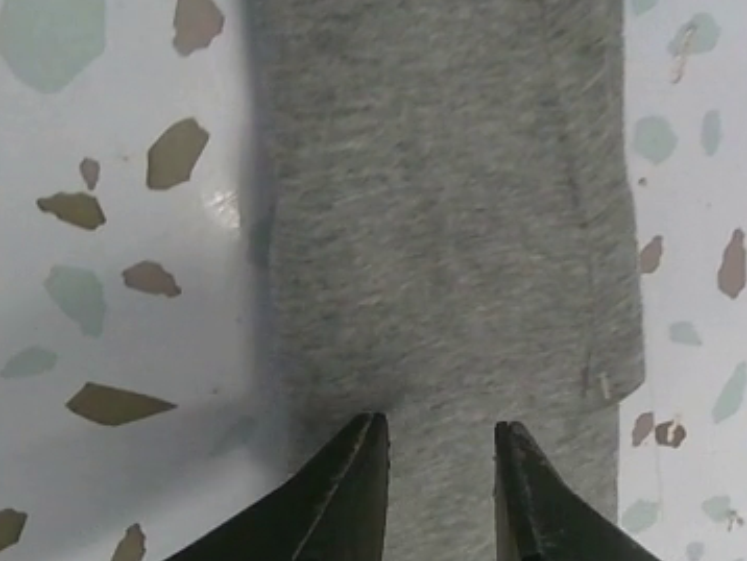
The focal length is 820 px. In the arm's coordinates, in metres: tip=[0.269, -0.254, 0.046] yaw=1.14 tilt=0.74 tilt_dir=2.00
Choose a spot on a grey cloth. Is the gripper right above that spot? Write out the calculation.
Grey cloth: at (437, 21)
Spot straight below the gripper: (393, 397)
Offset right in the picture ≈ 0.006 m
Offset up in the picture ≈ 0.072 m
Picture right, in the arm's axes = (cos(yaw), sin(yaw)) = (cos(1.14), sin(1.14)) = (0.418, 0.909)
Picture up, in the arm's axes = (-sin(yaw), cos(yaw)) = (-0.909, 0.418)
Move = offset right · picture right + offset up · picture up = 0.006 · (0.418, 0.909) + 0.072 · (-0.909, 0.418) = (-0.063, 0.036) m
New position = tip + move = (0.269, -0.254) + (-0.063, 0.036) = (0.206, -0.218) m
Distance to move = √((-0.063)² + 0.036²) = 0.073 m
Lined up (within 0.02 m)? 0.073 ≥ 0.02, so no
